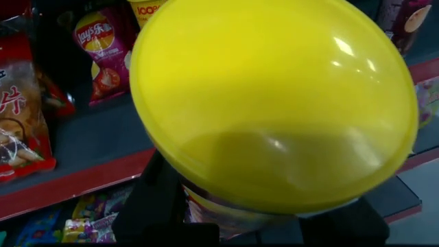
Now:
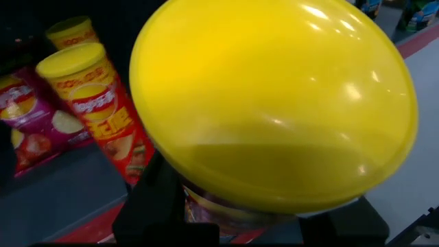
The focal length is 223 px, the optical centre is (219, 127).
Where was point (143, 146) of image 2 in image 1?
hidden
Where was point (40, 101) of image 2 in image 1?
[116, 40]
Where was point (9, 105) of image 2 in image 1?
[93, 39]
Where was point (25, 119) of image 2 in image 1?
[103, 53]
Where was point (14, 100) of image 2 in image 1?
[97, 35]
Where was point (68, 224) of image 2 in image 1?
[126, 149]
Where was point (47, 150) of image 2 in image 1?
[116, 86]
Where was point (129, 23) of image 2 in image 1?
out of view
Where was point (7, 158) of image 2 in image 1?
[84, 88]
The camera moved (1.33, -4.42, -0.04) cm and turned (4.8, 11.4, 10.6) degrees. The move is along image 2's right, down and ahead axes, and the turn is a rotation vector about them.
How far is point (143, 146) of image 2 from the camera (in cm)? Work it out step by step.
In image 1: hidden, so can't triangulate
Depth by eye: about 31.9 cm
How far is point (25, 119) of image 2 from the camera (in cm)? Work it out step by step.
In image 1: (103, 53)
Lens distortion: small
Corrected for the turn = (103, 53) rotated by (-4.8, -11.4, -10.6) degrees = (31, 94)
Disparity in y = 94 - 119 = -25 px
Pixels from centre = 94 - 127 = -33 px
Depth = (focal length * move down - pixels from centre * move ahead) / disparity = (223 * (-4.42) - (-33) * (-0.04)) / (-25) = (-985.66 - 1.32) / (-25) = -986.98 / (-25) = 39.5 cm
